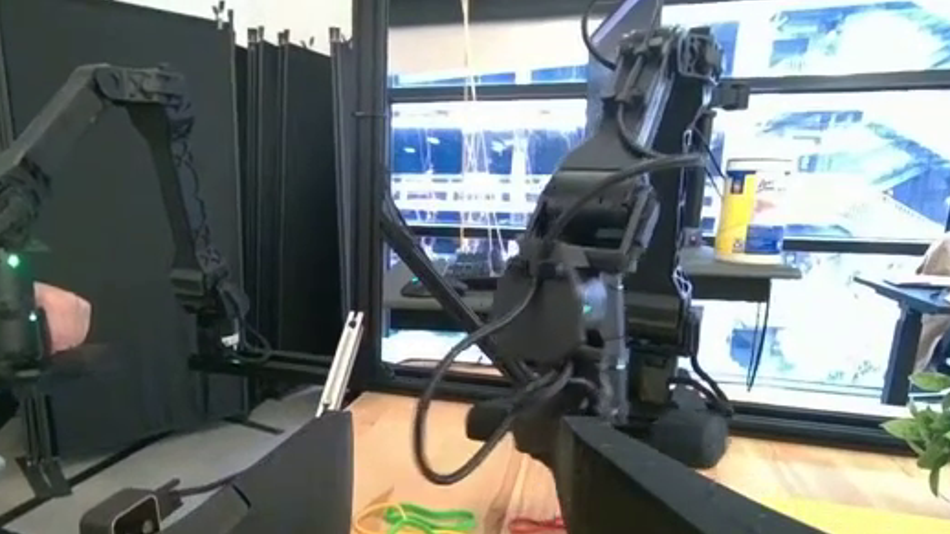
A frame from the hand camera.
1. The yellow bin length?
a. 25 cm
b. 17 cm
b.
